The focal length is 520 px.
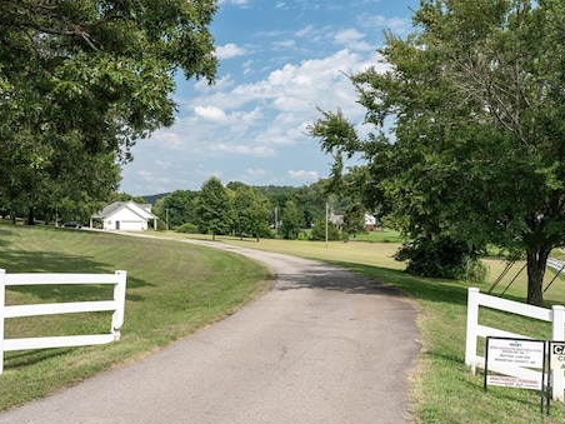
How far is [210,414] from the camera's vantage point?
16.9 ft

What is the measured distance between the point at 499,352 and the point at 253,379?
3.12 metres

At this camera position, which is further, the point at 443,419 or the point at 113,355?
the point at 113,355

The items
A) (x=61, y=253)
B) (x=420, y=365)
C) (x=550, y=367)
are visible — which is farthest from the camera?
(x=61, y=253)

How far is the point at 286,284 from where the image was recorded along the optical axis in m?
17.2

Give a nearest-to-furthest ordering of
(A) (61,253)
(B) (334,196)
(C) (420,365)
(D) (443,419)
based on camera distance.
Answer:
(D) (443,419) < (C) (420,365) < (B) (334,196) < (A) (61,253)

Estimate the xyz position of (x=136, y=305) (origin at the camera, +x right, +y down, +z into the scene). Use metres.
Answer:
(-3.63, 2.34, 12.75)

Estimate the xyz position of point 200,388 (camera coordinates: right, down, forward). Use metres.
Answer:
(-0.95, 2.05, 5.96)

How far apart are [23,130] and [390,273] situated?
17351 millimetres

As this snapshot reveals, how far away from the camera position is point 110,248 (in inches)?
1196

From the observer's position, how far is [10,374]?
632 centimetres

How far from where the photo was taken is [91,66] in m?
11.4

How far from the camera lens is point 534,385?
250 inches

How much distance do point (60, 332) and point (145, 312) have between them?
251 centimetres

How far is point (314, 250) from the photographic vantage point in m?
52.2

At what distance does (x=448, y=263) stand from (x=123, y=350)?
25.4m

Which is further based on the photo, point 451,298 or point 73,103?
point 451,298

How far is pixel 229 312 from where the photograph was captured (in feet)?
37.2

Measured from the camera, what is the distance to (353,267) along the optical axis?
26.4 m

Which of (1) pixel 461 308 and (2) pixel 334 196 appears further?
(2) pixel 334 196

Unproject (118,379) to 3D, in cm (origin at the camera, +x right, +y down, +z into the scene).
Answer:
(-201, 205, 622)

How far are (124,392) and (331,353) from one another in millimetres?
3374

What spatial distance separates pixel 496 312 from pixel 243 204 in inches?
2478
